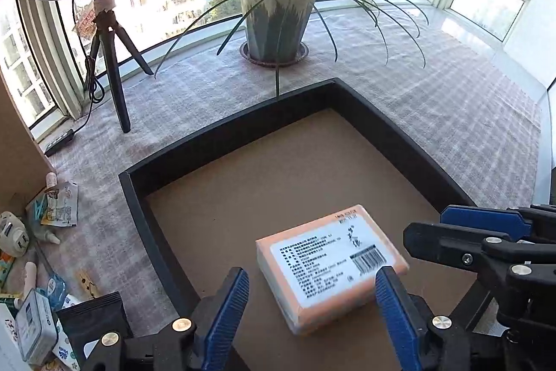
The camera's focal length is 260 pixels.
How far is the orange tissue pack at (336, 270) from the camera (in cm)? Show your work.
True size ≈ 8.2 cm
Edge pixels: (312, 221), (354, 307)
Apparent size = √((354 − 312)² + (307 − 221)²) = 96 px
Distance from the camera = focal length × true size ÷ apparent size = 260 × 8.2 ÷ 96 = 22.2 cm
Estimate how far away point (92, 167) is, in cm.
27.5
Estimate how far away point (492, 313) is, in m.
0.27
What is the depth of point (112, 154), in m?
0.29
